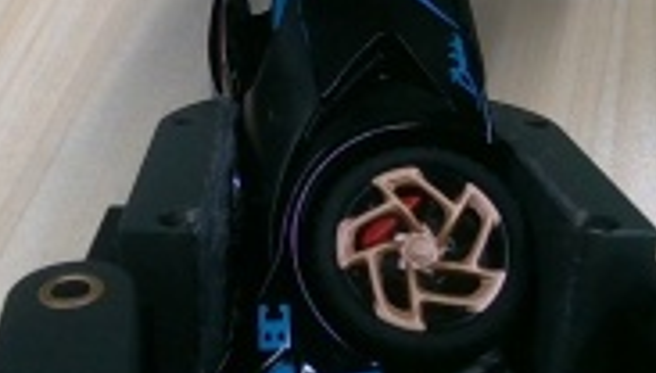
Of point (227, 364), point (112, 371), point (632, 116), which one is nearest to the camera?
point (112, 371)

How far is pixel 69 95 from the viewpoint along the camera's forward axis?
16.4 cm

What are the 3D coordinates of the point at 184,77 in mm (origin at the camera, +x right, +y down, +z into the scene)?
(-31, -24, 165)

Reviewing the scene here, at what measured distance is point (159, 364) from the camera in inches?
2.92

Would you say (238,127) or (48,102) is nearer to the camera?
(238,127)

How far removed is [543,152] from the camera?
0.283 ft

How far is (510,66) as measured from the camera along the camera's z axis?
0.163 meters

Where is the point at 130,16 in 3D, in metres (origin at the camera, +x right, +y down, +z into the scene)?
(-0.045, -0.039, 0.173)

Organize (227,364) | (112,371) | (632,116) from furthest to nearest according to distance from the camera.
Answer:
(632,116) → (227,364) → (112,371)

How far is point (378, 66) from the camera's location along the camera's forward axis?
0.284ft

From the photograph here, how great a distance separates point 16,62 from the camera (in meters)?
0.168

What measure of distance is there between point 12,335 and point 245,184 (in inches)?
1.34

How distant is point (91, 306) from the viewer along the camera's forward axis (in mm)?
67

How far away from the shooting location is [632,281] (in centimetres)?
7.3

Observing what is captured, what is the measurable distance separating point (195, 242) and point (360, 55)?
0.095 ft

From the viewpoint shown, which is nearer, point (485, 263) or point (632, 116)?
point (485, 263)

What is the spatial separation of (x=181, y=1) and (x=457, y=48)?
101mm

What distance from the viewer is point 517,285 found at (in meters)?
0.079

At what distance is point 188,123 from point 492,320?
0.040 m

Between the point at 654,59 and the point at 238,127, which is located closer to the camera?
the point at 238,127

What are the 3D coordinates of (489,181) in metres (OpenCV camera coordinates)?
(0.016, -0.001, 0.082)
